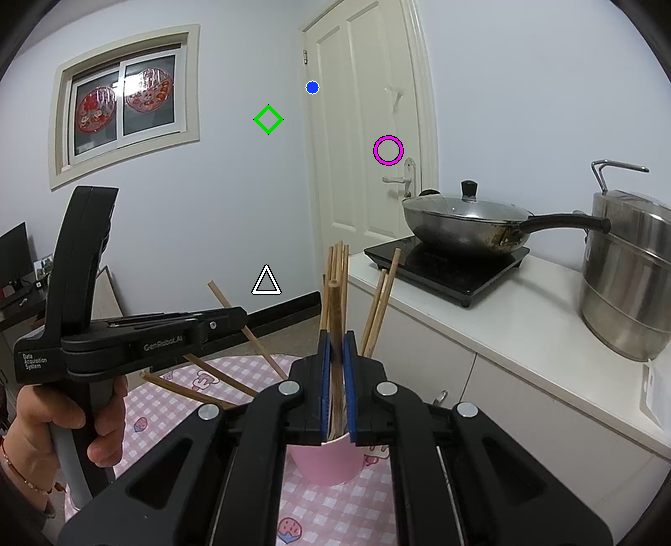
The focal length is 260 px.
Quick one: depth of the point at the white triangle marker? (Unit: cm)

170.5 cm from the camera.

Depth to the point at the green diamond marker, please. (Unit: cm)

Looks like 136.2 cm.

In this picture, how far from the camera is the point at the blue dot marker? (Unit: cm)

Around 128.4 cm.

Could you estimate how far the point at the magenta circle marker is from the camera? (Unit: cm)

The point at the magenta circle marker sits about 98.7 cm away.

